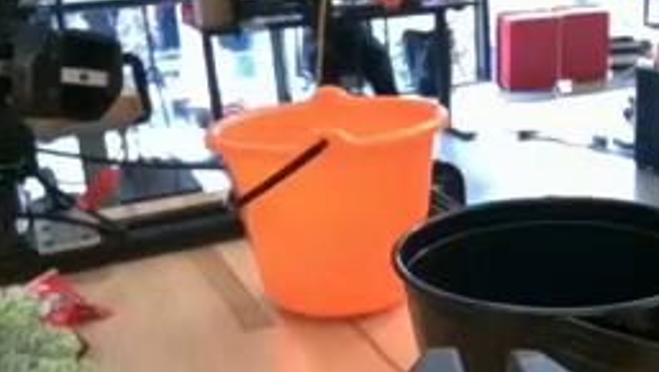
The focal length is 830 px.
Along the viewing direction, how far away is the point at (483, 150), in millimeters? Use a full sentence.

The depth of the point at (483, 150) is 3411 millimeters.

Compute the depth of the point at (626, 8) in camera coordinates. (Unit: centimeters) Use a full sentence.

The range from the camera to the point at (626, 8) is 390.0 centimeters.

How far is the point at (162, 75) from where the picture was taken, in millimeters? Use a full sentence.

The point at (162, 75) lies at roughly 3778 millimeters from the camera.

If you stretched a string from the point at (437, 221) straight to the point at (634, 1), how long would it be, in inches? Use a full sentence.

Going straight from the point at (437, 221) to the point at (634, 1) covers 153.1 inches.

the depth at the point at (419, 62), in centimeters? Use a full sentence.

The point at (419, 62) has a depth from the camera of 363.7 centimeters.

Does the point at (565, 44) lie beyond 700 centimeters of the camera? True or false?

False

